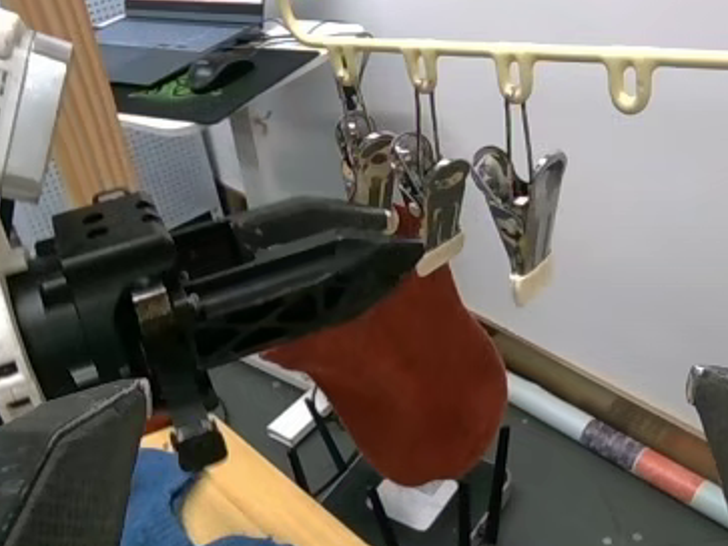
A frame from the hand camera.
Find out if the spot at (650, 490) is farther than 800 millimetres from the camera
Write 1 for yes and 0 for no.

1

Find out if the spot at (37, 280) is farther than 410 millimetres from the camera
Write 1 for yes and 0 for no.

0

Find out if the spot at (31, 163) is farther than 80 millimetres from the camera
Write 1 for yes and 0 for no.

1

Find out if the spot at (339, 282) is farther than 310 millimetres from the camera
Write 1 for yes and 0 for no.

0

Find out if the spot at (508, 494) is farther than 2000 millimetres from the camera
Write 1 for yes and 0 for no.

0

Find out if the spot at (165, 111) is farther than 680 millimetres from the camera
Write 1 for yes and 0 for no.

1

